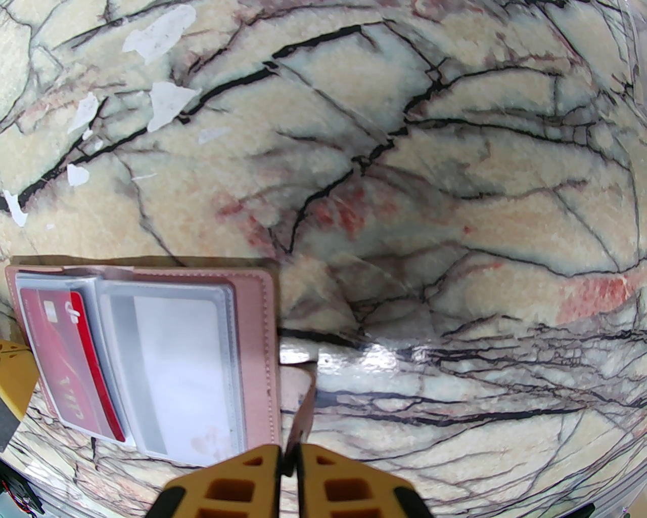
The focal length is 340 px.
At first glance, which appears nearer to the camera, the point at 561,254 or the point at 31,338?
the point at 561,254

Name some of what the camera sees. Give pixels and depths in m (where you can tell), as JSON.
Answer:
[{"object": "red credit card", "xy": [71, 364], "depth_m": 0.138}, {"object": "grey-white card", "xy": [177, 374], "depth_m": 0.129}, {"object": "pink snap strap", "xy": [303, 403]}]

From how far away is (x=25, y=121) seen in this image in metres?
0.13

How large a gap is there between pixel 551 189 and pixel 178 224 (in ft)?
0.51

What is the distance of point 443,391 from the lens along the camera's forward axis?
0.13 metres

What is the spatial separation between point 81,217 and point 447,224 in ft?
0.51

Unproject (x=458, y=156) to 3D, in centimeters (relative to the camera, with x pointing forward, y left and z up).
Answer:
(11.0, -6.1, 3.9)

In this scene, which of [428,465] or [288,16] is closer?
[288,16]

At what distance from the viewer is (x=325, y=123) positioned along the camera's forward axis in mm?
113

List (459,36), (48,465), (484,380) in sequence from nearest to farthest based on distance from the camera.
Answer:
1. (459,36)
2. (484,380)
3. (48,465)

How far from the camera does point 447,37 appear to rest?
0.10 meters

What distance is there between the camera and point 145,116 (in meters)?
0.12

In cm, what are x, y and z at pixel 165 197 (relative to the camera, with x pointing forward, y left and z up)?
(12.6, 5.0, 2.5)

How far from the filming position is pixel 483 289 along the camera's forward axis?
11.8 centimetres

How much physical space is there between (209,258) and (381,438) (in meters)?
0.11

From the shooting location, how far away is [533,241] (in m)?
0.11

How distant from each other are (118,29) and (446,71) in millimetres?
145

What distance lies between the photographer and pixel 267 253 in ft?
0.41
